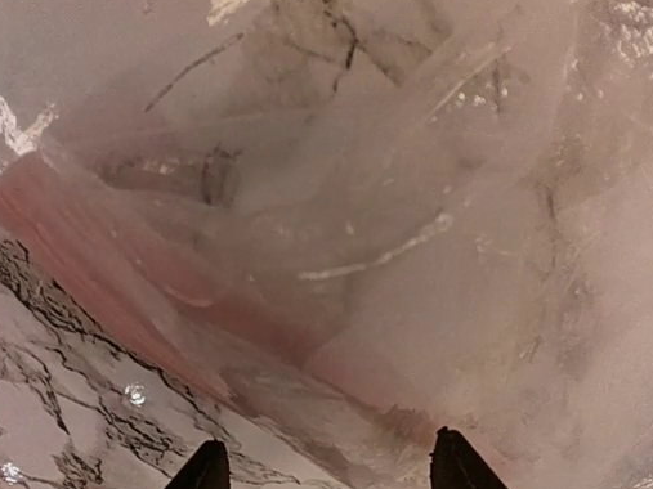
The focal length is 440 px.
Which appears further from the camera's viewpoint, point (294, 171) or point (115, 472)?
point (115, 472)

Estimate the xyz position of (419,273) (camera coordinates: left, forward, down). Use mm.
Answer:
(-24, 115, 8)

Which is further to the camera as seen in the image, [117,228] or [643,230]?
[643,230]

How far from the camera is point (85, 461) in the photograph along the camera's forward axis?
0.105 metres

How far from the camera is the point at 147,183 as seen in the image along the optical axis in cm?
8.0

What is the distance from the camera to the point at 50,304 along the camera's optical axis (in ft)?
0.271

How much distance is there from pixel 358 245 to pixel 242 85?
0.046m

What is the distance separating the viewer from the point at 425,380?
138 mm

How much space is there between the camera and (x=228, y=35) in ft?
0.238

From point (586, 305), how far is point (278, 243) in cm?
13.5

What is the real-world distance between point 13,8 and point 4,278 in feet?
0.176

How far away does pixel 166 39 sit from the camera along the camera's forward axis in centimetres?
6.9

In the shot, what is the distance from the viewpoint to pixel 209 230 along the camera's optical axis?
89 mm

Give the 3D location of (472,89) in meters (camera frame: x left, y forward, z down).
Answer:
(-0.034, 0.095, -0.036)

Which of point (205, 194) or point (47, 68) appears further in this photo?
point (205, 194)

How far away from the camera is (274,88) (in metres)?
0.080

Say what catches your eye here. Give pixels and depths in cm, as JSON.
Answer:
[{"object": "zip-top bag", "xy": [460, 188], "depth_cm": 10.7}]

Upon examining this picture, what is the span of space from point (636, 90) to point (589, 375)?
14.4 cm
